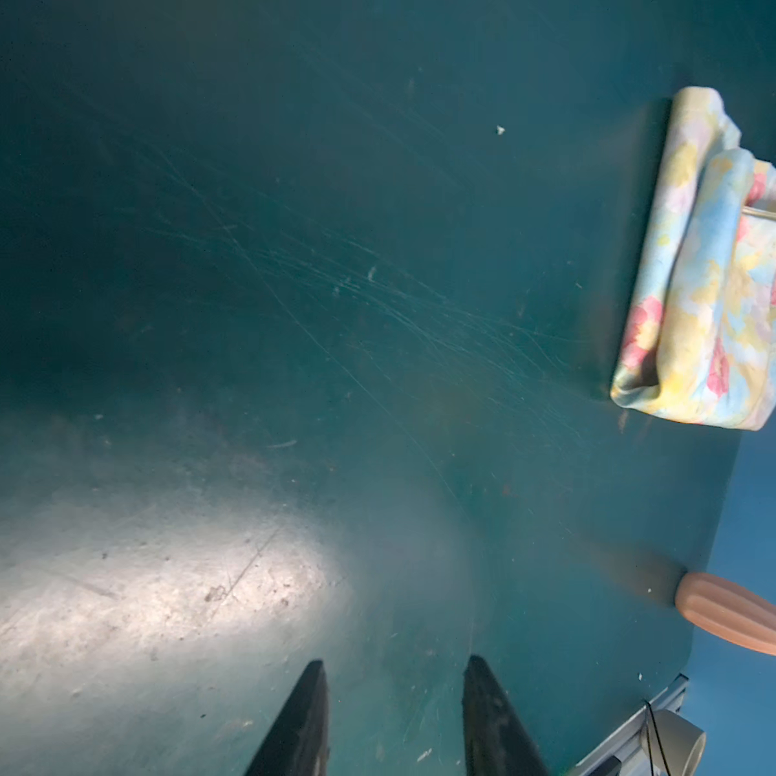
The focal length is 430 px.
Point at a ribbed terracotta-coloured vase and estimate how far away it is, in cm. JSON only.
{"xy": [716, 604], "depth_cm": 47.5}
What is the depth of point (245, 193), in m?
0.139
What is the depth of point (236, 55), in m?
0.130
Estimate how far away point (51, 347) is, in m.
0.119
